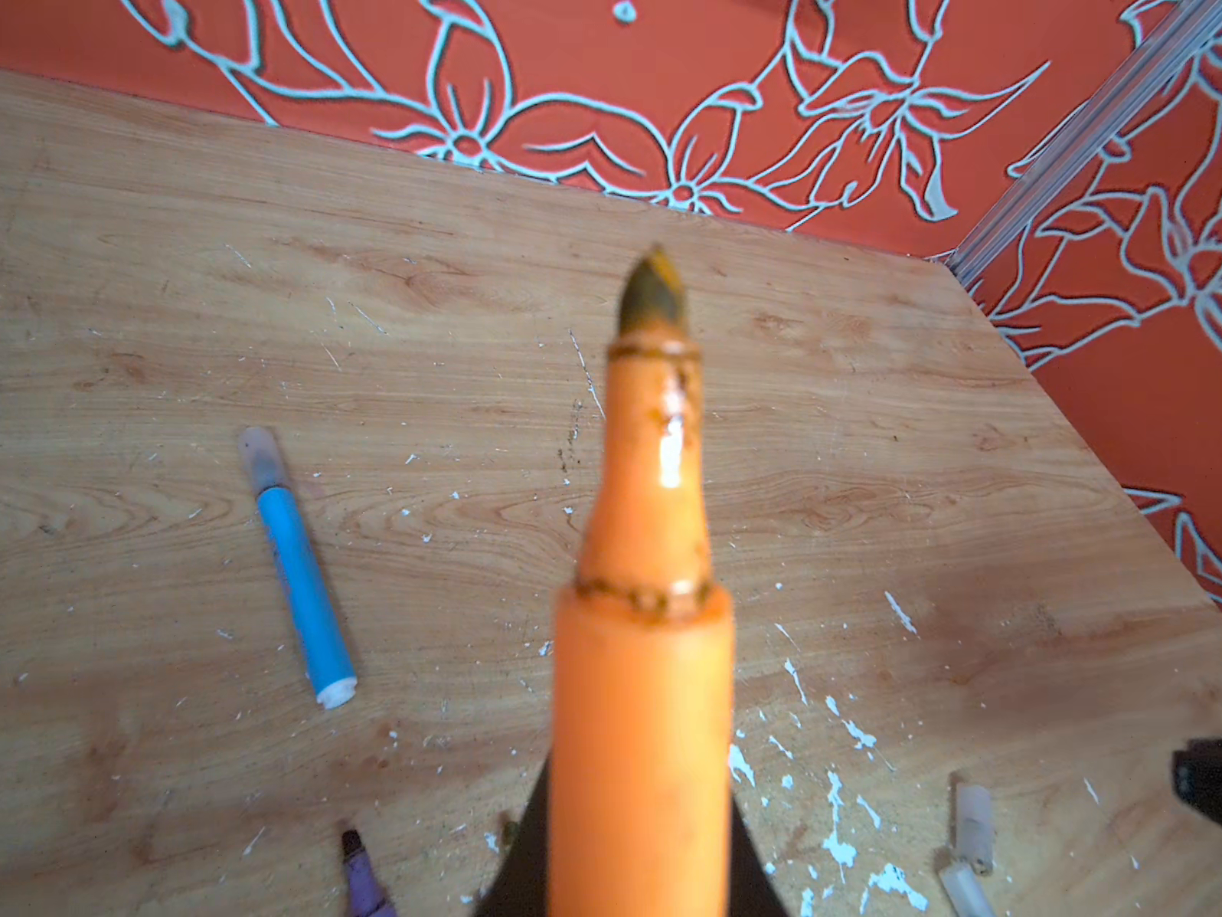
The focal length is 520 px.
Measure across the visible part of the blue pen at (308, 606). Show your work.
Physical size ~ 13.9 cm
Edges: (248, 428), (341, 703)
Apparent size = sqrt((341 - 248)**2 + (703 - 428)**2) = 290 px
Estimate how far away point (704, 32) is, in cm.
46.1
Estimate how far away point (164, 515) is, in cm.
23.6
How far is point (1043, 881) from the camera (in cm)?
27.3
